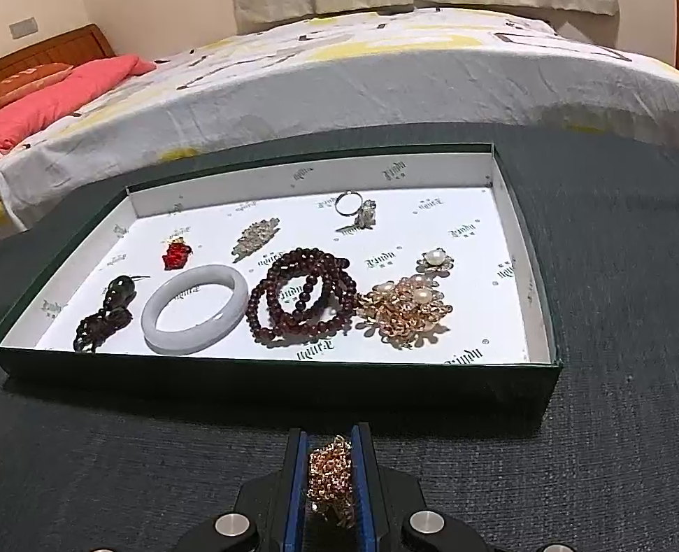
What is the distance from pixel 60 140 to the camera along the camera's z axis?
2.183 ft

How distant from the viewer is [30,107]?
41.63 inches

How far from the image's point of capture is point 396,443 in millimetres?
162

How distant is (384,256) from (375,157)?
0.324ft

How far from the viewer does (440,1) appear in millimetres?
1512

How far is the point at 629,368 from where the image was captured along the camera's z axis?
16.7 centimetres

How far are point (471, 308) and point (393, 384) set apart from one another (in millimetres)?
80

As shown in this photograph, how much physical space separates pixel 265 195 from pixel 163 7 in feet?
6.908

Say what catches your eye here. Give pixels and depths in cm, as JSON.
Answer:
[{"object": "dark table", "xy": [674, 356], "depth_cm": 16.5}, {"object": "bed", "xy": [394, 76], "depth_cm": 50.6}, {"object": "pink pillow", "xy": [45, 97], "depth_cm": 112.0}, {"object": "shallow green tray", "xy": [282, 371], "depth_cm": 16.0}]

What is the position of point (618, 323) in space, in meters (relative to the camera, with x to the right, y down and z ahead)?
(0.146, 0.020, 0.190)

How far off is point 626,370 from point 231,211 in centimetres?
30.6

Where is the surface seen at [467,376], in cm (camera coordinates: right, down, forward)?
(4.6, 3.5, 14.5)

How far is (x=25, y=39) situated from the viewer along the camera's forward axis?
1.419 metres

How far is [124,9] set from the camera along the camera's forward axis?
69.57 inches

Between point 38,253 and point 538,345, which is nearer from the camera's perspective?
point 538,345

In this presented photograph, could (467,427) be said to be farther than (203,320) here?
No

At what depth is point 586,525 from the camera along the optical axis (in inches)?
4.61

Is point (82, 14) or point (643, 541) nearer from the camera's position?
point (643, 541)
